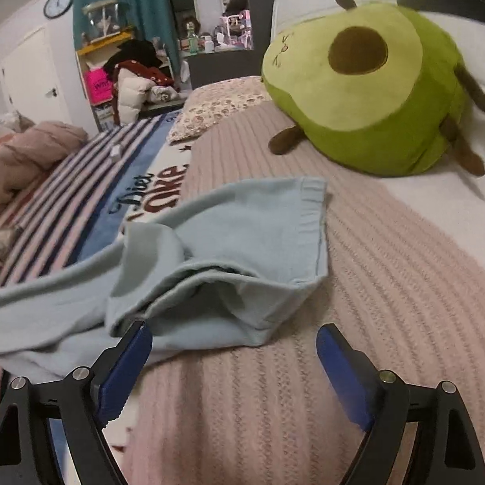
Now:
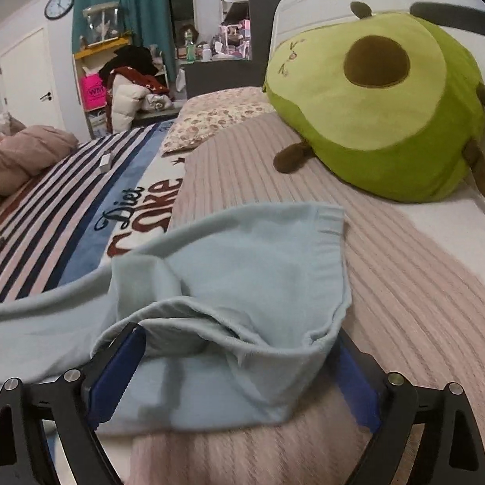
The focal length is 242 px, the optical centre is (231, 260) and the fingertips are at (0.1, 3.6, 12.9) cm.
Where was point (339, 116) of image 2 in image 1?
[325, 102]
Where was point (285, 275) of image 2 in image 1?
[274, 235]
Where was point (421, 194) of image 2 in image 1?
[402, 168]
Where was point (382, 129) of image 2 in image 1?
[363, 111]
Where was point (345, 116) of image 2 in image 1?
[330, 101]
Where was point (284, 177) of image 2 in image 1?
[278, 158]
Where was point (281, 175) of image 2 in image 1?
[275, 157]
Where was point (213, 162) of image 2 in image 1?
[216, 148]
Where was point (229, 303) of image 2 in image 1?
[227, 259]
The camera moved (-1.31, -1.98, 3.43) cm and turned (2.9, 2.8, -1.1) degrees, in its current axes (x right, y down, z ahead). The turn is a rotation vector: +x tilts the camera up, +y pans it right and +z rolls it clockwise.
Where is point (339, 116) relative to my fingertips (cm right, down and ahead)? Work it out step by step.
Same point in image 1: (325, 102)
Lens distortion: noticeable, but triangulation still works here
Without the rotation = (325, 102) rotated by (-2.9, -2.8, 1.1) degrees = (312, 123)
Shift in x = 312 - 339 = -27 px
Pixels from centre = 312 - 231 = 81 px
Depth = (focal length * move right - pixels from centre * move ahead) / shift = (242 * (-1.31) - 81 * 3.43) / (-27) = (-317.02 - 277.83) / (-27) = -594.85 / (-27) = 22.0 cm
Right of the camera: about 12.3 cm
Down from the camera: about -16.4 cm
From the fingertips = (right, down, depth) - fingertips = (12.3, -16.4, 22.0) - (0.1, 3.6, 12.9) = (12.2, -20.0, 9.1) cm
Between the fingers? no
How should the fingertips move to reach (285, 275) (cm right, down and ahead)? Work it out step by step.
Same point in image 1: (274, 235)
Lens distortion: small
Without the rotation = (274, 235) rotated by (-2.9, -2.8, 1.1) degrees = (262, 248)
Shift in y = 248 - 275 = -27 px
Pixels from centre = 248 - 260 = -12 px
Depth = (focal length * move down - pixels from centre * move ahead) / shift = (242 * (-1.98) - (-12) * 3.43) / (-27) = (-479.16 - (-41.16)) / (-27) = -438 / (-27) = 16.2 cm
Right of the camera = (x - centre x) * depth / focal length = (285 - 231) * 16.2 / 242 = 3.6 cm
Down from the camera = (y - centre y) * depth / focal length = (275 - 260) * 16.2 / 242 = 1.0 cm
From the fingertips = (right, down, depth) - fingertips = (3.6, 1.0, 16.2) - (0.1, 3.6, 12.9) = (3.5, -2.6, 3.3) cm
Between the fingers? no
